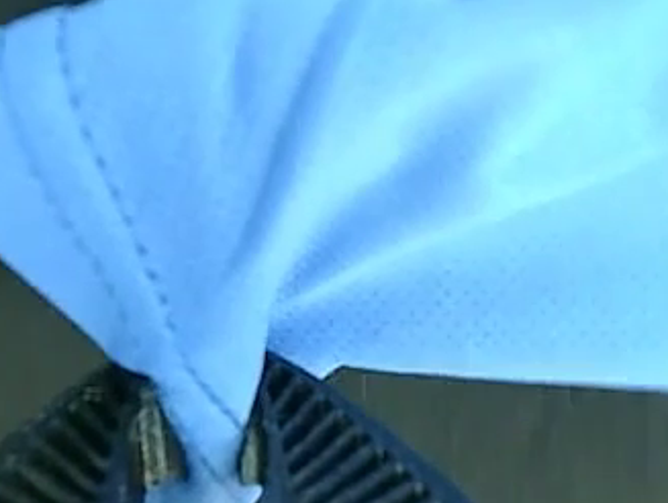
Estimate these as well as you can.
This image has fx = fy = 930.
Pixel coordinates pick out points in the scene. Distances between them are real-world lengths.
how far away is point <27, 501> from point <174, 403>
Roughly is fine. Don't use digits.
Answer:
Thirty millimetres.
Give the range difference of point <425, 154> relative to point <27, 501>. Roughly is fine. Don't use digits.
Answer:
Thirty-two millimetres.
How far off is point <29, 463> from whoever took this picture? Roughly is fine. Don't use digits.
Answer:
One hundred one millimetres.
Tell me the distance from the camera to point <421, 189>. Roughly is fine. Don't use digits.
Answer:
One hundred twenty-eight millimetres.
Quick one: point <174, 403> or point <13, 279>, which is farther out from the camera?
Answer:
Point <13, 279>.
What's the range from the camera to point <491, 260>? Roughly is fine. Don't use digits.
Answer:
One hundred thirty-seven millimetres.
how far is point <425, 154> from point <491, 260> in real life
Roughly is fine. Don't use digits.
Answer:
Twenty-one millimetres.
